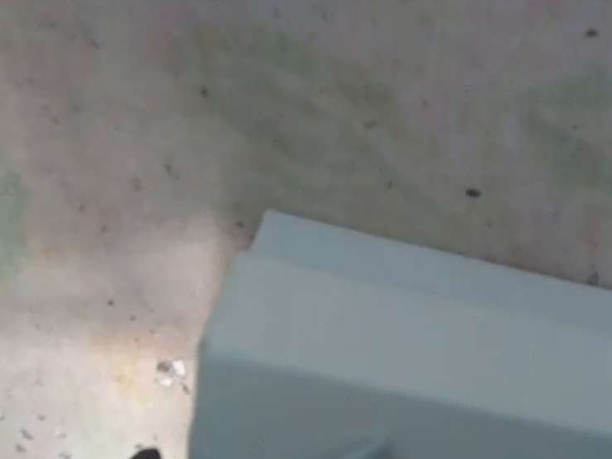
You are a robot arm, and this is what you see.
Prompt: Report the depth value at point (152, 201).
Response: 4.1 in

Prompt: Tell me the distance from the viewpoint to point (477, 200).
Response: 3.7 in

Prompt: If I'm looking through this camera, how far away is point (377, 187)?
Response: 3.8 in

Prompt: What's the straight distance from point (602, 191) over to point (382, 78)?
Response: 1.7 in

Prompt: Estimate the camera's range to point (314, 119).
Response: 3.6 in

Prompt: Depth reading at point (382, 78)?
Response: 3.4 in

